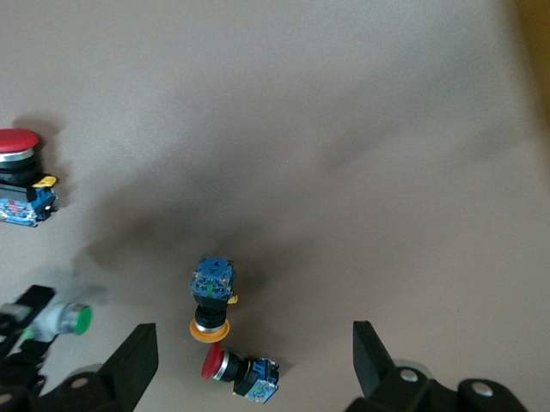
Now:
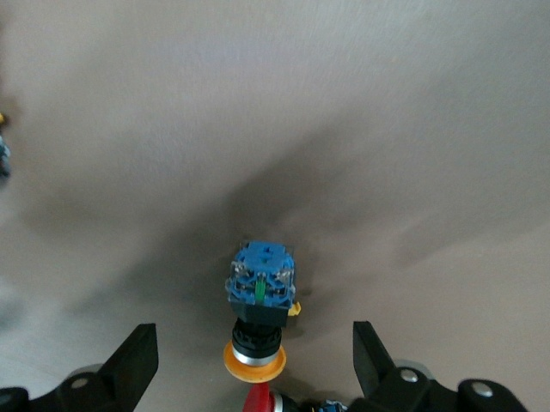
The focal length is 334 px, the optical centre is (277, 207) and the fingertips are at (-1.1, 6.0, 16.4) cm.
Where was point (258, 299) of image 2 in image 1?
[208, 294]
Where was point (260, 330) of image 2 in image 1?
[211, 311]
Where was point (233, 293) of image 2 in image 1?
[194, 289]
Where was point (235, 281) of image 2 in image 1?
[195, 283]
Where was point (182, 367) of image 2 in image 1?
[166, 330]
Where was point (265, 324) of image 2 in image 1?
[213, 308]
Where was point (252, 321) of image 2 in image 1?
[205, 306]
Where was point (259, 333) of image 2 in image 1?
[210, 313]
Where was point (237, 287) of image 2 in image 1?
[196, 286]
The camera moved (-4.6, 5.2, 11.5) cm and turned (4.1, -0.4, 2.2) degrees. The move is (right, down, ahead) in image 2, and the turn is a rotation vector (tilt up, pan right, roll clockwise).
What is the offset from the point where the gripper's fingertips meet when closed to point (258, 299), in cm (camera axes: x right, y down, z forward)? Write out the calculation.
Same point in image 1: (208, 294)
Lens distortion: small
Corrected for the turn = (208, 294) rotated by (-4.1, 0.4, -2.2) degrees = (213, 323)
Shift in x = 213 - 258 = -45 px
Pixels from centre = 213 - 277 = -64 px
Depth = (focal length * move right - pixels from centre * move ahead) / shift = (334 * (-4.6) - (-64) * 11.5) / (-45) = (-1536.4 - (-736)) / (-45) = -800.4 / (-45) = 17.8 cm
Right of the camera = (x - centre x) * depth / focal length = (258 - 277) * 17.8 / 334 = -1.0 cm
Down from the camera = (y - centre y) * depth / focal length = (299 - 207) * 17.8 / 334 = 4.9 cm
Offset = (right, down, depth) - fingertips = (-1.0, 4.9, 17.8) - (-1.1, 6.0, 16.4) = (0.1, -1.1, 1.4) cm
Between the fingers? no
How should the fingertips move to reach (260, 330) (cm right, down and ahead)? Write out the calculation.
Same point in image 1: (211, 311)
Lens distortion: small
Corrected for the turn = (211, 311) rotated by (-4.1, 0.4, -2.2) degrees = (216, 340)
Shift in x = 216 - 260 = -44 px
Pixels from centre = 216 - 277 = -61 px
Depth = (focal length * move right - pixels from centre * move ahead) / shift = (334 * (-4.6) - (-61) * 11.5) / (-44) = (-1536.4 - (-701.5)) / (-44) = -834.9 / (-44) = 19.0 cm
Right of the camera = (x - centre x) * depth / focal length = (260 - 277) * 19.0 / 334 = -1.0 cm
Down from the camera = (y - centre y) * depth / focal length = (330 - 207) * 19.0 / 334 = 7.0 cm
Offset = (right, down, depth) - fingertips = (-1.0, 7.0, 19.0) - (-1.1, 6.0, 16.4) = (0.1, 1.0, 2.6) cm
Between the fingers? no
